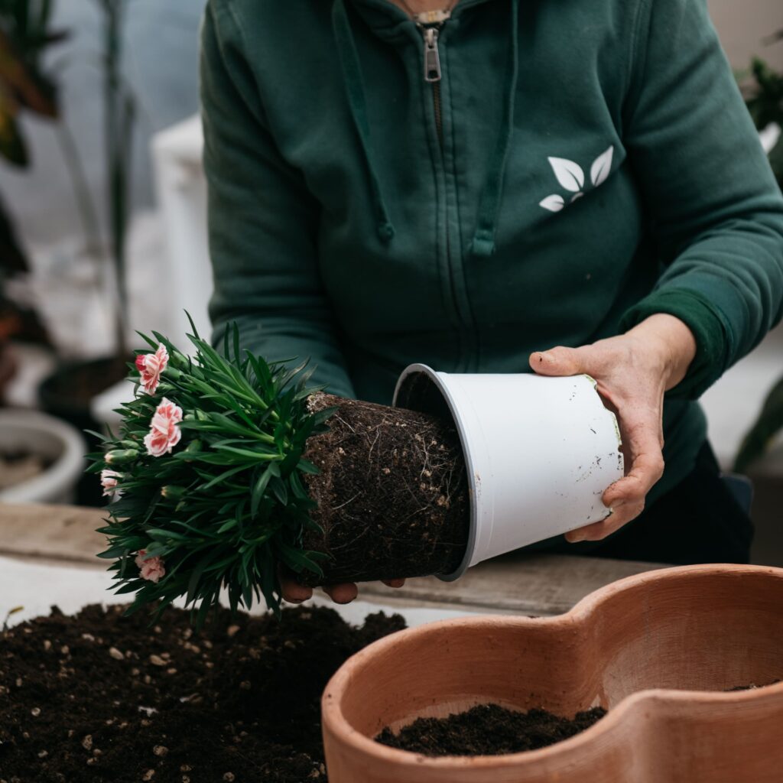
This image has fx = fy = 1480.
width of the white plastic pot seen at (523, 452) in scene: 15.0 cm.
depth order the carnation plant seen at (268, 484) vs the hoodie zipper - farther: The hoodie zipper.
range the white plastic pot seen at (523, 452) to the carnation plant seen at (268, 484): 15.7 cm.
